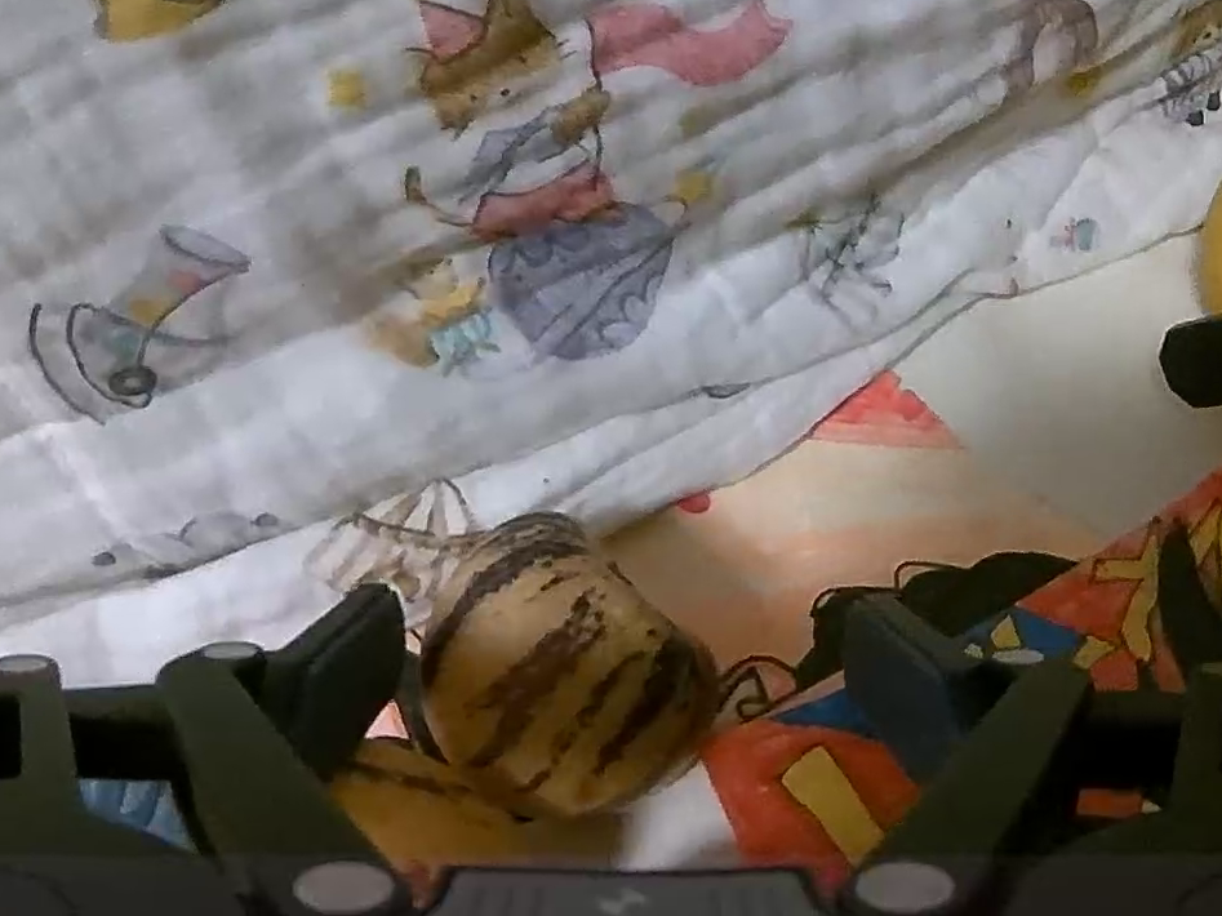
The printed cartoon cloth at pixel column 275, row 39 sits 14.1 cm from the camera.
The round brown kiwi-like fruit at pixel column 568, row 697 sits 13.7 cm from the camera.
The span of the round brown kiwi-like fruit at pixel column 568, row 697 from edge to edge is 4.7 cm.
